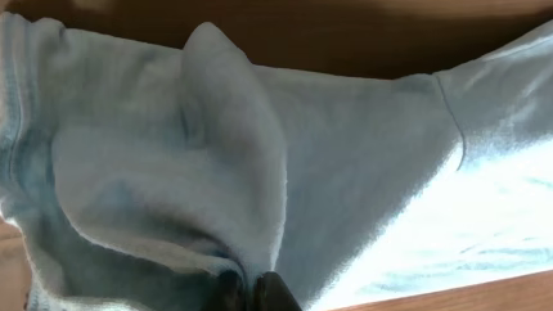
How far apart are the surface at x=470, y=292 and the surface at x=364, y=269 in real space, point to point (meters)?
~0.113 m
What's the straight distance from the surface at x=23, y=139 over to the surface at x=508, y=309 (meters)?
~0.391 m
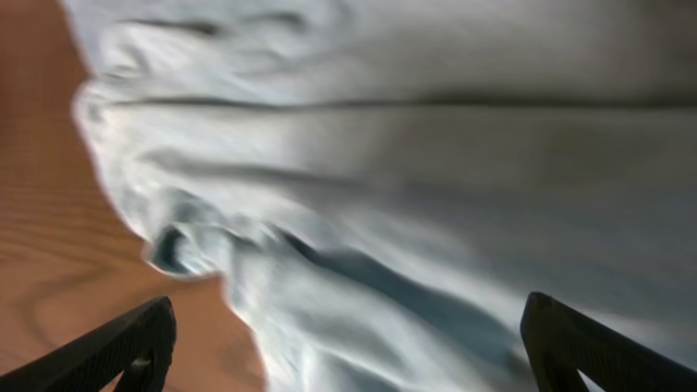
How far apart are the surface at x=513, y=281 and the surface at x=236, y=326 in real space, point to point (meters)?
~0.137 m
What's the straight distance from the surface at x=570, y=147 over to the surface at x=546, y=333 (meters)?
~0.074 m
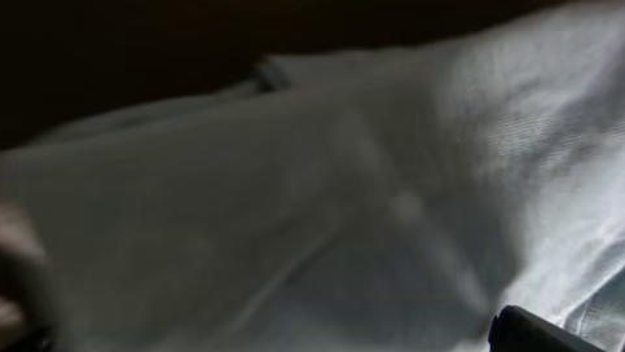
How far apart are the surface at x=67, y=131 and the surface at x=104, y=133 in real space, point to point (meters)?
~0.006 m
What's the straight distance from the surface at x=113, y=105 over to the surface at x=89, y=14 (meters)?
~0.017 m
